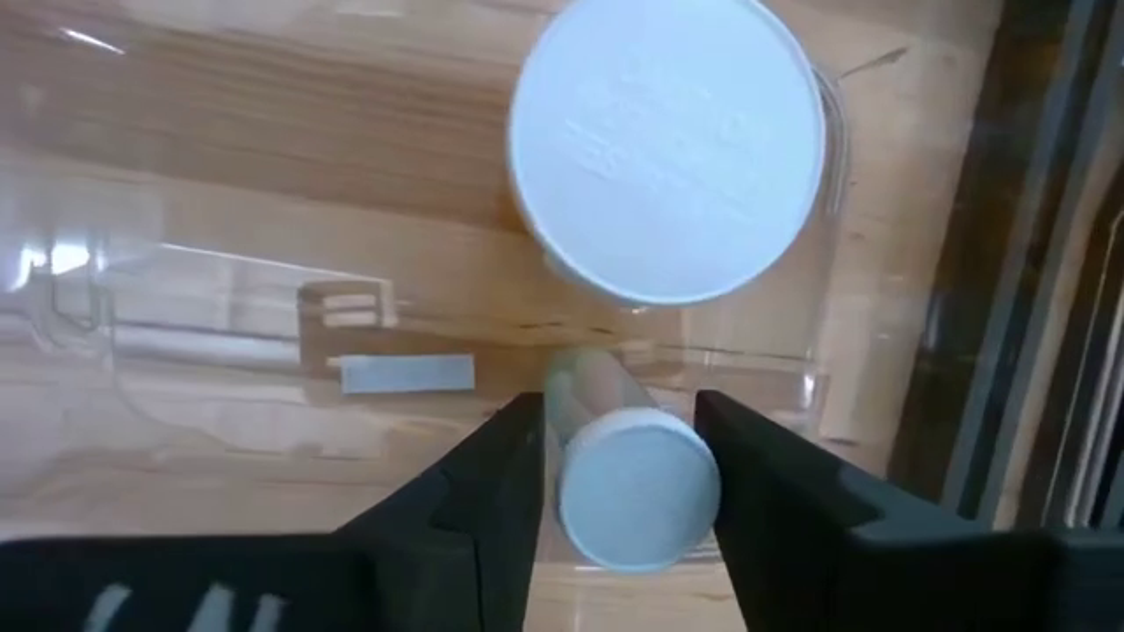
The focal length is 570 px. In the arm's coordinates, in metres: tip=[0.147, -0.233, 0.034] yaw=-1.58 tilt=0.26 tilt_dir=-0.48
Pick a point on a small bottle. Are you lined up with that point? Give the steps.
Small bottle: at (629, 478)
Spot straight below the gripper: (629, 411)
Gap right in the image ≈ -0.005 m
Gap up in the image ≈ -0.002 m
Image right, in the arm's axes = (cos(yaw), sin(yaw)) = (cos(-1.58), sin(-1.58)) = (-0.009, -1.000)
Image up, in the arm's axes = (-sin(yaw), cos(yaw)) = (1.000, -0.009)
Move = gap right × image right + gap up × image up = -0.005 × (-0.009, -1.000) + (-0.002) × (1.000, -0.009) = (-0.002, 0.005) m
New position = tip + move = (0.147, -0.233) + (-0.002, 0.005) = (0.145, -0.228) m
Length of the move = √((-0.002)² + 0.005²) = 0.005 m
Lined up (within 0.02 m)? 0.005 < 0.02, so yes
